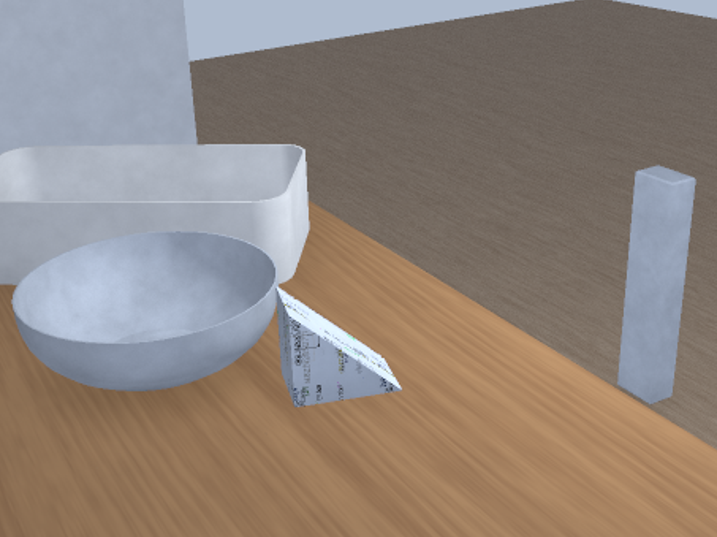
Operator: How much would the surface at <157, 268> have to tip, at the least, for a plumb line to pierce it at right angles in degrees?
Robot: 63
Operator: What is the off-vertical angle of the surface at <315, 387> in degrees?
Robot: 0
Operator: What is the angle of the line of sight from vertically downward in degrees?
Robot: 66
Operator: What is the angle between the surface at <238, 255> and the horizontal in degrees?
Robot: 83
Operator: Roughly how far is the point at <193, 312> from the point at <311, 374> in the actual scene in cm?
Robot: 21.0
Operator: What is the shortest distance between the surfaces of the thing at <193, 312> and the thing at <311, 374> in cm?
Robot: 0.5
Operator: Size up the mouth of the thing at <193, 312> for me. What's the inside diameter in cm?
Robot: 24.6
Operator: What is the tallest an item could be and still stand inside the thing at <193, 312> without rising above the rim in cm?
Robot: 8.3
